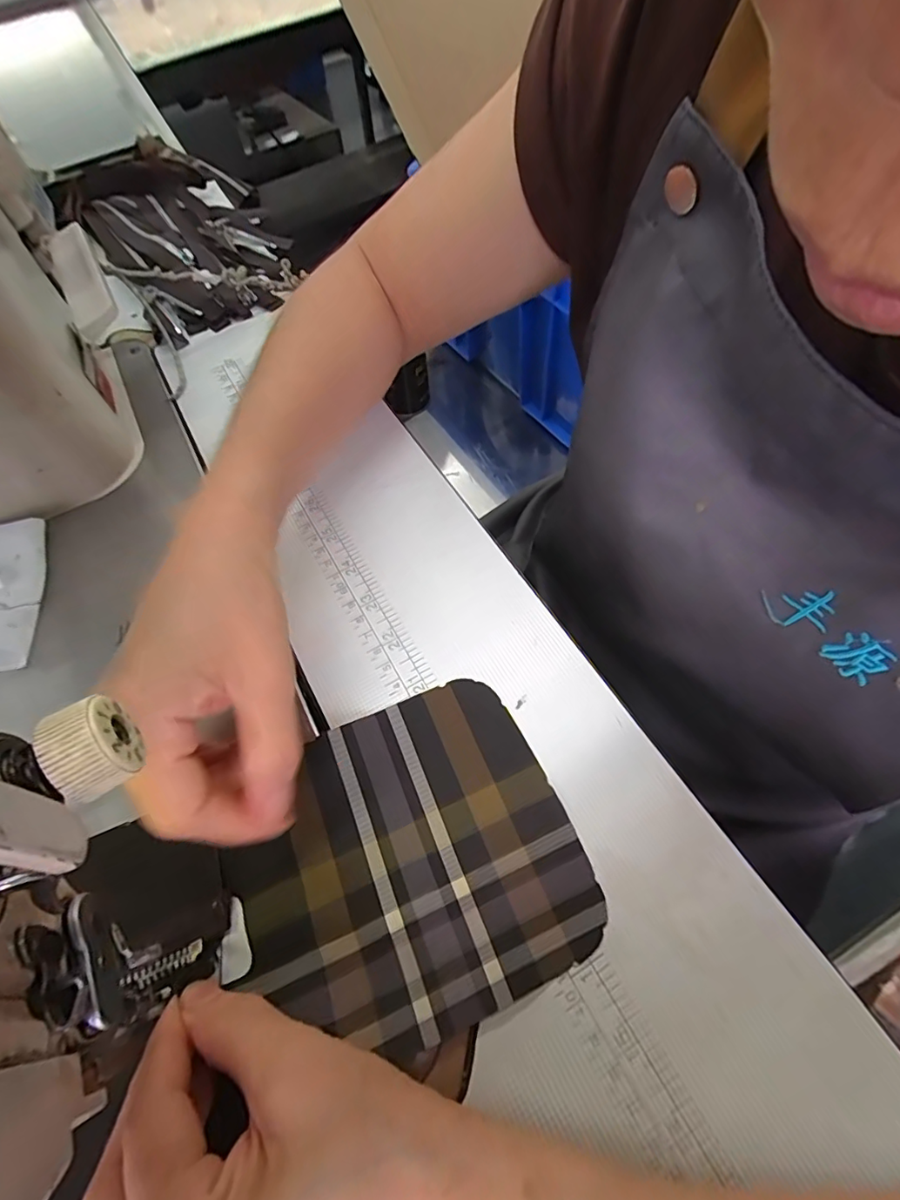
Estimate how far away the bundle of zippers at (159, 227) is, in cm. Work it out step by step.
Edge pixels: (106, 158), (251, 317)
Actual size ≈ 18.2 cm
Apparent size = √((251 − 106)² + (317 − 158)²) = 215 px
Focal length ≈ 520 px
Distance = focal length × actual size / apparent size = 520 × 18.2 / 215 = 44.0 cm
